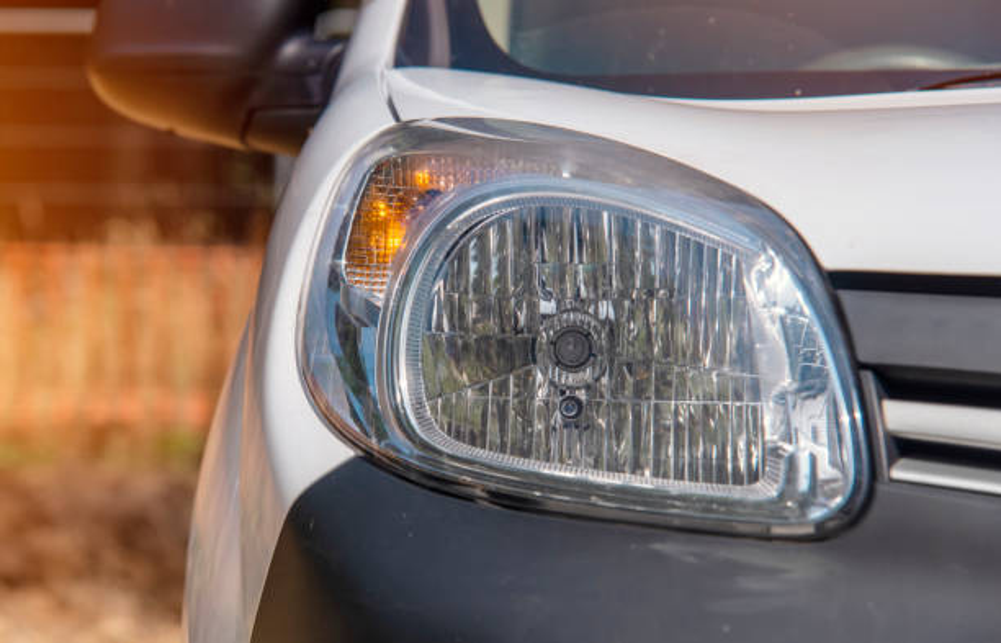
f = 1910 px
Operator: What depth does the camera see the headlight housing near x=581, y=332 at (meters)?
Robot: Looks like 1.30 m.
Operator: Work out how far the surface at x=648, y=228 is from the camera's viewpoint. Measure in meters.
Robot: The depth is 1.30 m.
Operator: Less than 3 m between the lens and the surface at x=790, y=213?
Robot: Yep.
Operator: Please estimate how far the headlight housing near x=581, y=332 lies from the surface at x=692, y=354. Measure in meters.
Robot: Best guess: 0.08 m.
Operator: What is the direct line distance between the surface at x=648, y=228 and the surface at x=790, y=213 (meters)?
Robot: I'd say 0.10 m.
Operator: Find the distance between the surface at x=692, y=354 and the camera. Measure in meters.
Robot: About 1.29 m.
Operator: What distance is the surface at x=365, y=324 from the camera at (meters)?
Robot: Roughly 1.32 m from the viewpoint.
